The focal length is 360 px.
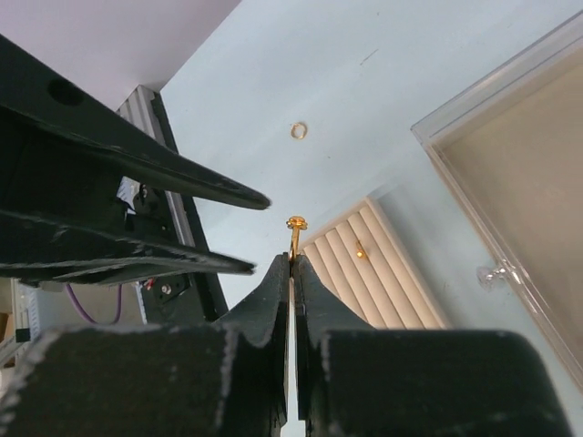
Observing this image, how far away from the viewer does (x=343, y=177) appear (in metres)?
0.40

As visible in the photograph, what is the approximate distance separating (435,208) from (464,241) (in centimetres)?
4.1

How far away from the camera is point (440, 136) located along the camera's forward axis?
0.28m

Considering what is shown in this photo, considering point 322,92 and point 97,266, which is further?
point 322,92

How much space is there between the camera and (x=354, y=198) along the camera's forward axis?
0.39 m

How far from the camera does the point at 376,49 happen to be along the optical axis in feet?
1.33

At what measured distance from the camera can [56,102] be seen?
0.370 ft

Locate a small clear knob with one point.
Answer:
(492, 273)

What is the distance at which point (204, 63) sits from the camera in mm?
576

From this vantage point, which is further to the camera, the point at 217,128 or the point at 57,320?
the point at 57,320

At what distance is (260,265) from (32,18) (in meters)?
0.48

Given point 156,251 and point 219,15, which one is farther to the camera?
point 219,15

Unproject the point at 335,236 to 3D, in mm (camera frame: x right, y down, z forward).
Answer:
(43, 17, 380)

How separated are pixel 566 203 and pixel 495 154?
0.06 meters

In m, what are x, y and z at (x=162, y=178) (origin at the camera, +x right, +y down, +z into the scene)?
(-0.052, -0.016, 0.140)

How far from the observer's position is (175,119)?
1.958 ft

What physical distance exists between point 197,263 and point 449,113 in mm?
219

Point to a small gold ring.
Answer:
(295,233)

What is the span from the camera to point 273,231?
0.44m
